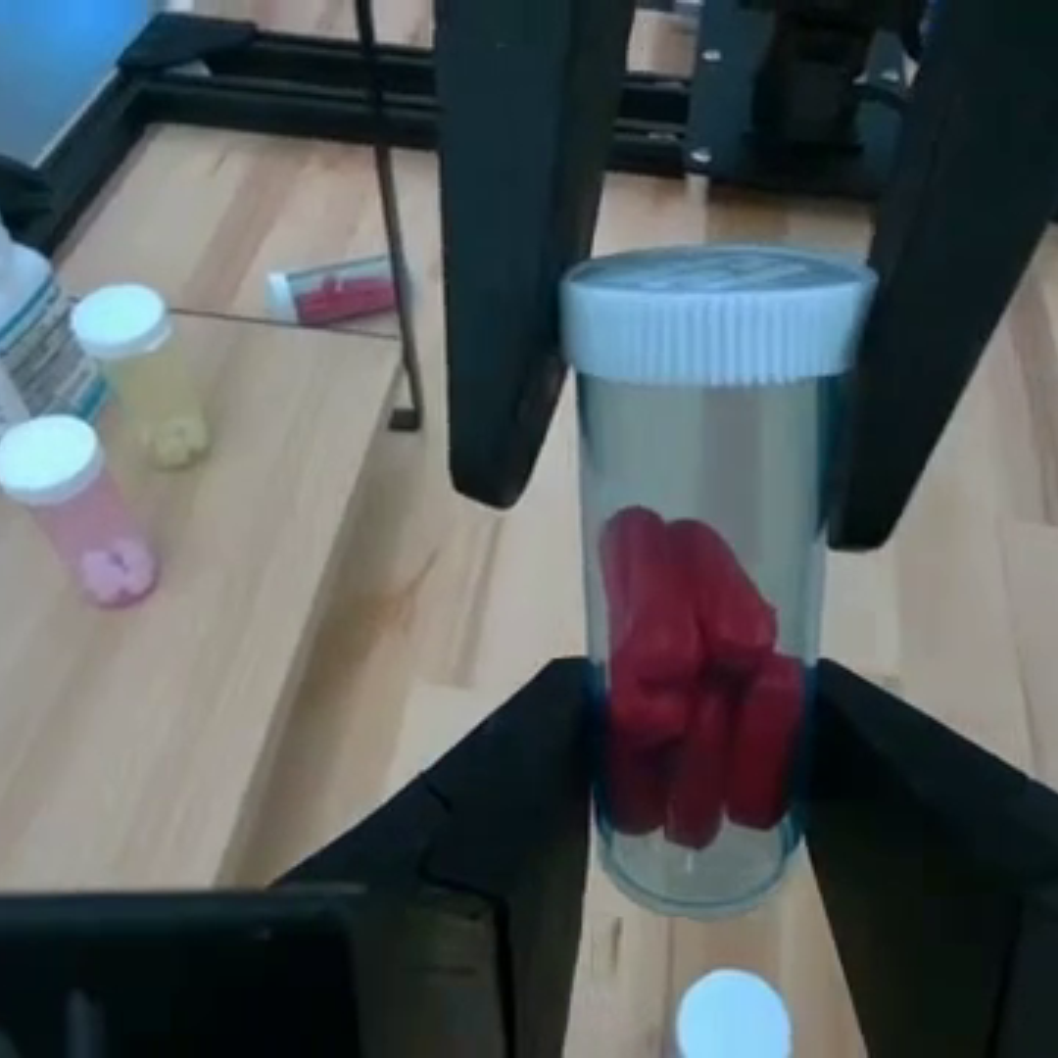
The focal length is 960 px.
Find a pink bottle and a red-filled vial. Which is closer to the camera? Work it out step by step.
Pink bottle: pixel (48, 454), depth ≈ 25.1 cm
Red-filled vial: pixel (342, 292), depth ≈ 43.6 cm
Depths: 25.1 < 43.6
Answer: pink bottle
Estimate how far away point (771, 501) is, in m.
0.078
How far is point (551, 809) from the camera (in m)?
0.072
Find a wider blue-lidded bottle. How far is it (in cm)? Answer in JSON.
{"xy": [706, 327], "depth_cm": 6.9}
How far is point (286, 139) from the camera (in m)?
0.529
